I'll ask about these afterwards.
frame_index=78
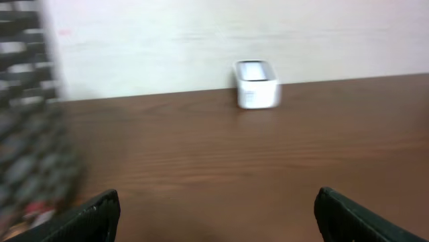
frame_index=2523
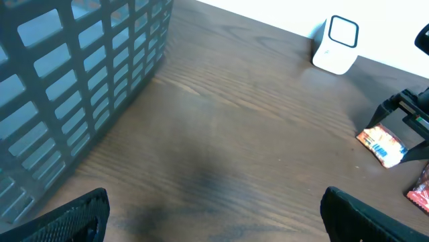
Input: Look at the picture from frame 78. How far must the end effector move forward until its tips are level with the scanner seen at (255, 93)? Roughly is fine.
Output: Around 16 inches forward.
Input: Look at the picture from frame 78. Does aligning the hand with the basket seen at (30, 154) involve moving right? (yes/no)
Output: no
